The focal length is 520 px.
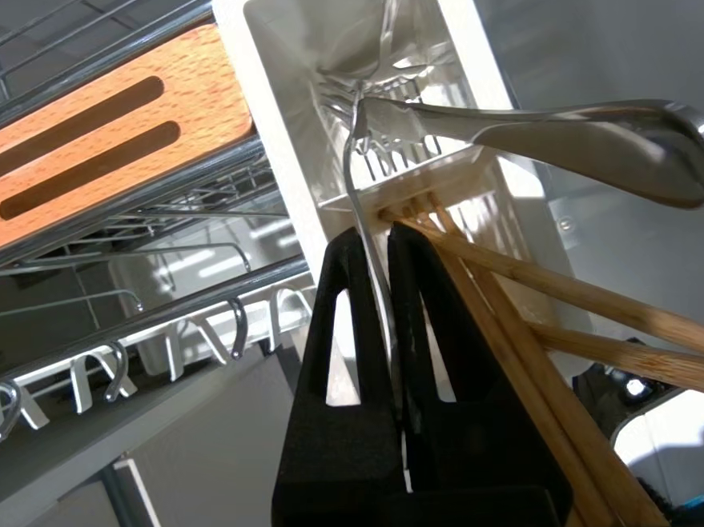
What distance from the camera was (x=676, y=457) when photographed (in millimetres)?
464

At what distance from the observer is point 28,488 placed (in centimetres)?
30.2

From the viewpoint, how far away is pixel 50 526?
30.9cm

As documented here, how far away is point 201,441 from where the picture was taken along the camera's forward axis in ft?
1.53

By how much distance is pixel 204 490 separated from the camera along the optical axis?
449mm

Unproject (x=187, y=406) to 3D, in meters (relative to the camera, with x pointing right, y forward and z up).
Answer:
(-0.152, 0.470, -0.132)

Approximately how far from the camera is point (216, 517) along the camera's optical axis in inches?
17.71

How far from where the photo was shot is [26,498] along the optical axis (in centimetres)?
29.9

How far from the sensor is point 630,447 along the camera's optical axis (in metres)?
0.47

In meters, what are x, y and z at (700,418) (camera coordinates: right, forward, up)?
(0.304, 0.457, -0.136)

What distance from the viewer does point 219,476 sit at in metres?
0.47

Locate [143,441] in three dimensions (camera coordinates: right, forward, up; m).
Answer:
(-0.167, 0.406, -0.143)
